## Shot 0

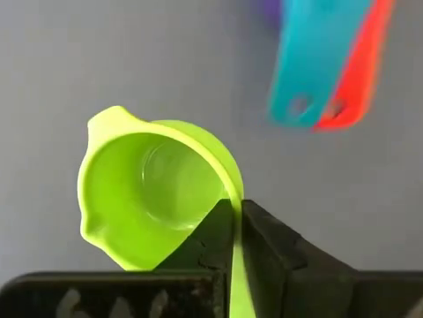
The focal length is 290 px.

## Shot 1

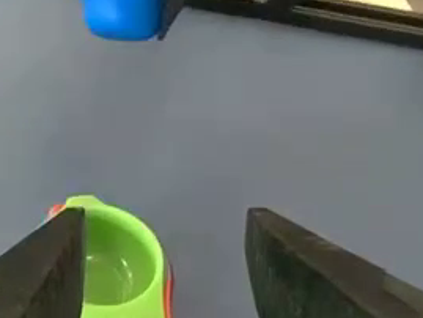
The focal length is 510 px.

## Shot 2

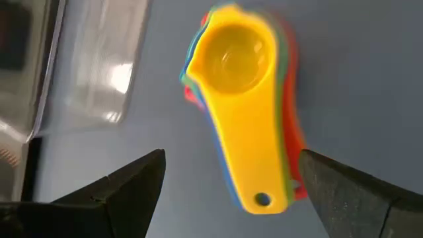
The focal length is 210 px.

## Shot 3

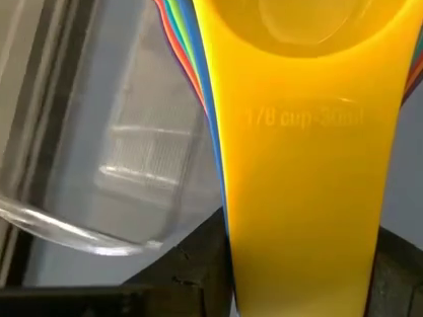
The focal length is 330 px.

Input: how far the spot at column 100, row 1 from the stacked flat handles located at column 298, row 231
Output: 34.6 centimeters
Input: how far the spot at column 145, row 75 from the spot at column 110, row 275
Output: 18.1 centimeters
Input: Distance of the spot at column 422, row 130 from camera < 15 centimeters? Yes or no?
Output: No
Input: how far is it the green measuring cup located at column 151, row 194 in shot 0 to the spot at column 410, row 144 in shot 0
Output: 19.2 centimeters
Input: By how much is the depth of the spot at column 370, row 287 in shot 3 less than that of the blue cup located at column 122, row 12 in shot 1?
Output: 26.8 centimeters
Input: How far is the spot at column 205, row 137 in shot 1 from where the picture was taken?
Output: 46.1 centimeters
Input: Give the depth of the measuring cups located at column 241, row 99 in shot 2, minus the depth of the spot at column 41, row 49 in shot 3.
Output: -20.8 centimeters
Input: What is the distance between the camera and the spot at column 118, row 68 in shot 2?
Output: 27.7 centimeters
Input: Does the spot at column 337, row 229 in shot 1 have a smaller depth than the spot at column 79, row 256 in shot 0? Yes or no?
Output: No
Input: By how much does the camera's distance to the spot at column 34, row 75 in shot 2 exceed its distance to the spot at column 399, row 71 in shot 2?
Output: 17.5 centimeters
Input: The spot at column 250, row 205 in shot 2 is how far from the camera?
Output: 14.0 centimeters
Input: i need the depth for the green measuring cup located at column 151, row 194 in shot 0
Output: 13.5 centimeters
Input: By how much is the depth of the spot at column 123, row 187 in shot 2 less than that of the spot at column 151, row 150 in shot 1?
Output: 36.2 centimeters
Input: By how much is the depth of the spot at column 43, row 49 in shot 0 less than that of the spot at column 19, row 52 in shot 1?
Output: 31.1 centimeters
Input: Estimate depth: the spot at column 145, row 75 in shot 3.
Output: 31.3 centimeters
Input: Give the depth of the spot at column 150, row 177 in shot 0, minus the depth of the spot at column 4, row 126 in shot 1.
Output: -27.4 centimeters
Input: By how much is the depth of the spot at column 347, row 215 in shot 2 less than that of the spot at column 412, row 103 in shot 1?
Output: 51.6 centimeters
